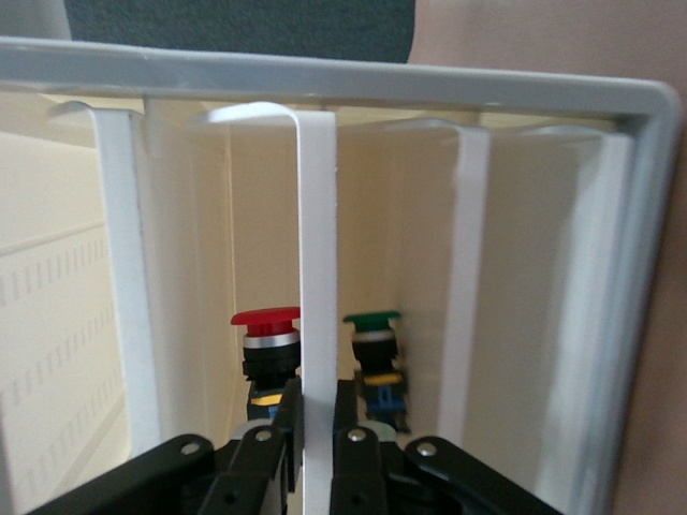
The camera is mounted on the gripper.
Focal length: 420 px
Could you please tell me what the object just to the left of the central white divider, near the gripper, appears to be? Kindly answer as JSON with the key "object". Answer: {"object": "red push button"}
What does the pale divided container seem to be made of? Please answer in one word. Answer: Plastic
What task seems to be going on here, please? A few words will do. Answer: Gripping a bin divider
the depth at pixel (609, 461), in cm? Answer: 21 cm
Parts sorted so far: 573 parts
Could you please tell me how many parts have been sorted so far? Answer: So far, 573 parts have been sorted.
